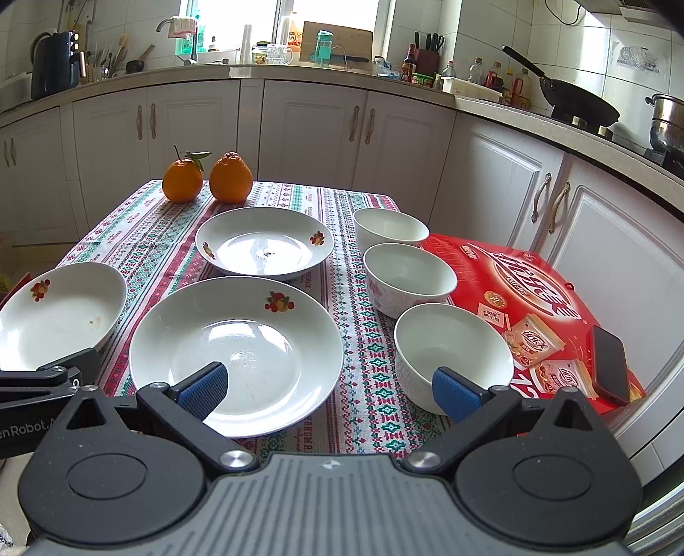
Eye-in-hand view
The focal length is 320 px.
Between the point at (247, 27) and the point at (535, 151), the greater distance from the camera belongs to the point at (247, 27).
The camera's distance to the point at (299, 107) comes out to 40.8 inches.
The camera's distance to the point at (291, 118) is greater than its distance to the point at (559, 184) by 17.1 inches.
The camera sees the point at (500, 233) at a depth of 34.7 inches.
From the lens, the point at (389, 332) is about 13.3 inches away.
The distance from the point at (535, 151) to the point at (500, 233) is 11.3 inches.
